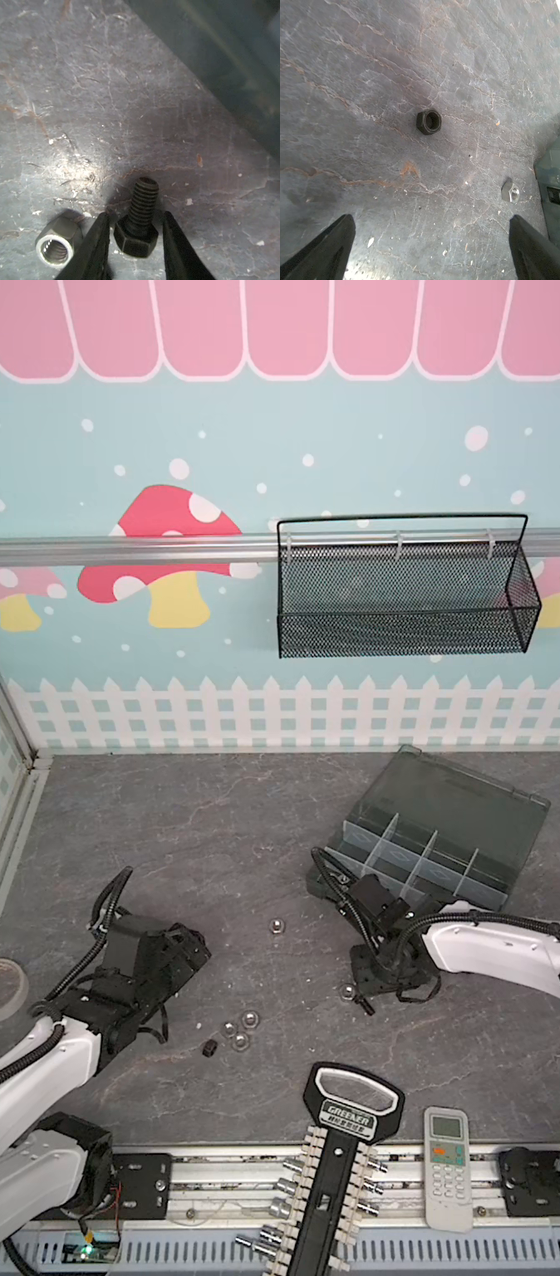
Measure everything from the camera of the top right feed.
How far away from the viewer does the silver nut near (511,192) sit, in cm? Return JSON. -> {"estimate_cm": 20.8}
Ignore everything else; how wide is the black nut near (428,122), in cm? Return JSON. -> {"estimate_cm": 2.3}
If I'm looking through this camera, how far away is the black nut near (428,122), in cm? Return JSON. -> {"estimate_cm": 14.4}
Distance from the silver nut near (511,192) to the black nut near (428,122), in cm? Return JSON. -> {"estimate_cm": 15.1}
